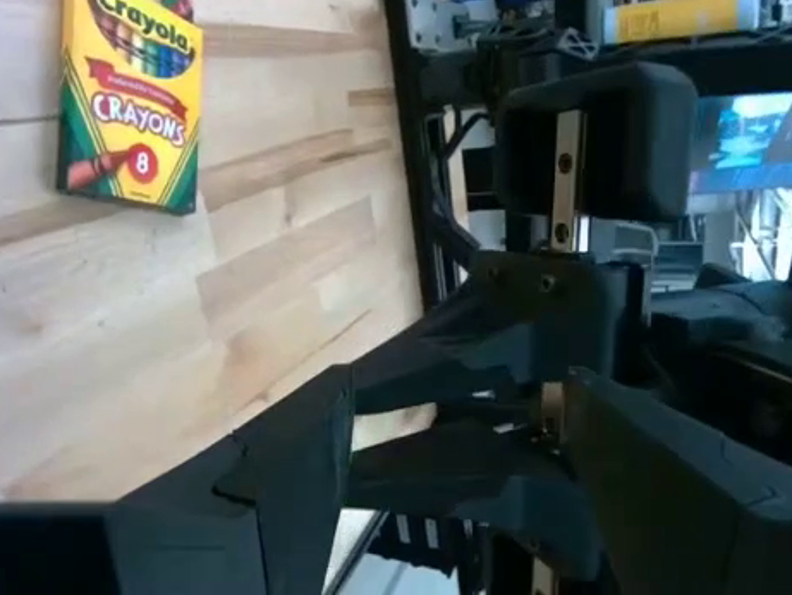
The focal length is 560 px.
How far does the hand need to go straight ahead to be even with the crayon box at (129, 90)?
Approx. 6.6 in.
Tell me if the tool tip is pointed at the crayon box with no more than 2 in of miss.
No.
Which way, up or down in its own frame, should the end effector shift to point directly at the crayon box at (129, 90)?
Up.
